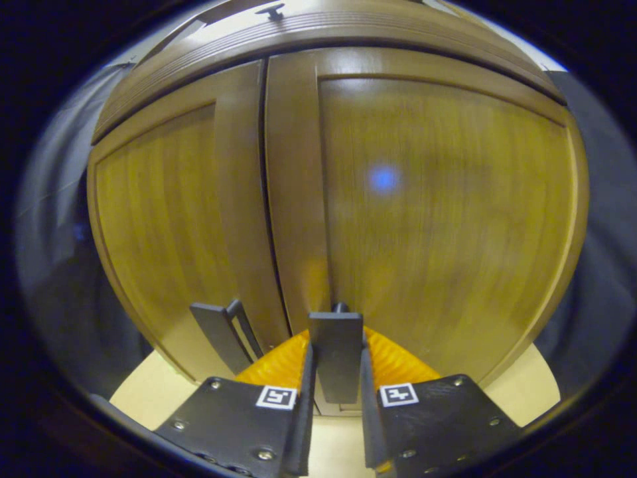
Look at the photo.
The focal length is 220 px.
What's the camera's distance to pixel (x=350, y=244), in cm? Somewhere near 11.9 cm.
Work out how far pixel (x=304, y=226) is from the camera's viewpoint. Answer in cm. Depth: 11.2 cm.
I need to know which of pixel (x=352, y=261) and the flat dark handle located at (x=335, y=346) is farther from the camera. Farther: pixel (x=352, y=261)
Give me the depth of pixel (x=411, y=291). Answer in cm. The depth is 12.4 cm.
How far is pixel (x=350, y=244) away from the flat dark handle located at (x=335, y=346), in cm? 6.4 cm
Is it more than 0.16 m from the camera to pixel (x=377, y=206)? no
